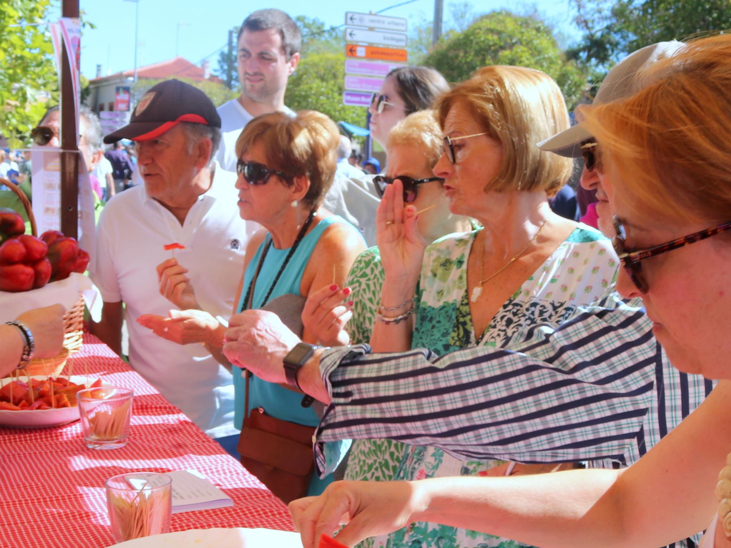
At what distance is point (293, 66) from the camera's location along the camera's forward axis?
5.84 metres

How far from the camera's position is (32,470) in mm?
2221

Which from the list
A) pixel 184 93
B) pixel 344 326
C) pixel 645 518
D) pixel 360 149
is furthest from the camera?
pixel 360 149

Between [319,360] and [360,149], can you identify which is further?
[360,149]

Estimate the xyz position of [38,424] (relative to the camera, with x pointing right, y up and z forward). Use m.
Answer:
(-0.90, -0.42, 2.59)

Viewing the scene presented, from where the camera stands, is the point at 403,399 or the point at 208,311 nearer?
the point at 403,399

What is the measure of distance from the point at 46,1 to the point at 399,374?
8837mm

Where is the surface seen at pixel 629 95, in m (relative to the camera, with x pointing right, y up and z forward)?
(0.36, 0.24, 1.34)

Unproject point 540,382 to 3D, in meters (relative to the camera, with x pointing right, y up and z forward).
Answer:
(0.34, -0.21, 1.90)

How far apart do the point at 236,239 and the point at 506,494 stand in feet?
8.68

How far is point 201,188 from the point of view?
13.4ft

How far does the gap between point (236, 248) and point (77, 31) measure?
1.62 m

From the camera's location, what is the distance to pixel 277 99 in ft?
18.7

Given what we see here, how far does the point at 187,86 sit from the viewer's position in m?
4.07

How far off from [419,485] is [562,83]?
106ft

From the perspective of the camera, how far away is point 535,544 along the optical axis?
5.30 ft

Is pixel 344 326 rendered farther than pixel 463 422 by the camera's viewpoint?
Yes

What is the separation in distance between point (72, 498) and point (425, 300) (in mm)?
1016

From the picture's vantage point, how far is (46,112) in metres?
7.55

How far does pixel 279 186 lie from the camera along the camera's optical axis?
3.40 m

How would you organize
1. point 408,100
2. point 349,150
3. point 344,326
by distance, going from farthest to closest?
point 349,150 → point 408,100 → point 344,326

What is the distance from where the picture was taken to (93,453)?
2.37 metres

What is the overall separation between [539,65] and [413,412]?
30810 millimetres
